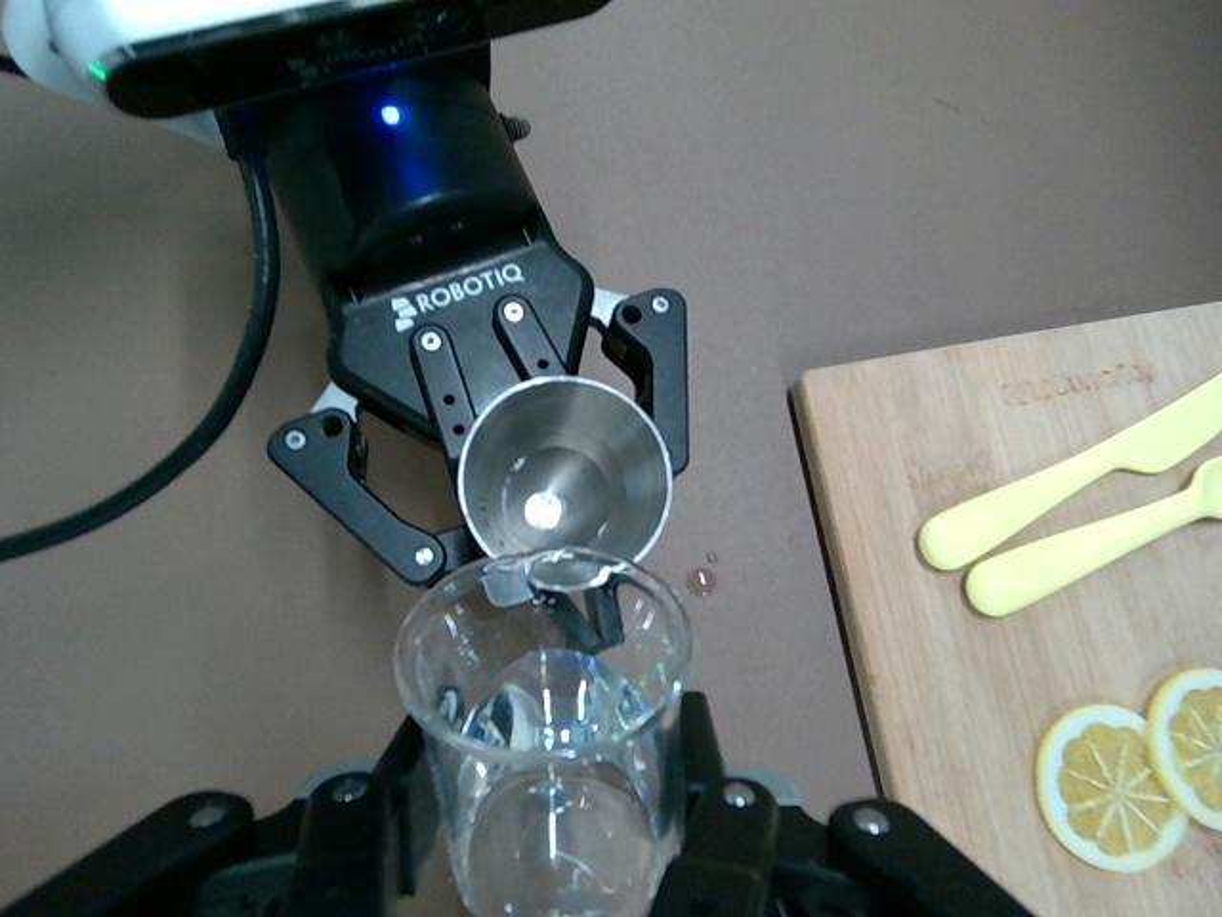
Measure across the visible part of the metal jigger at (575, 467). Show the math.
Real size ≈ 4.7 cm
Endpoints: (459, 463), (671, 471)
Size in pixels = √((671 - 459)² + (471 - 463)²) = 212 px
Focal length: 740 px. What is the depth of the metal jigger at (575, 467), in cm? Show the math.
Depth = focal length · real size / size in pixels = 740 · 4.7 / 212 = 16.4 cm
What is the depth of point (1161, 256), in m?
0.344
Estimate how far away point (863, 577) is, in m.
0.293
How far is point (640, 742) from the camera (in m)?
0.126
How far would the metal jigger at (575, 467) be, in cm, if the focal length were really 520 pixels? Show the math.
Depth = focal length · real size / size in pixels = 520 · 4.7 / 212 = 11.5 cm
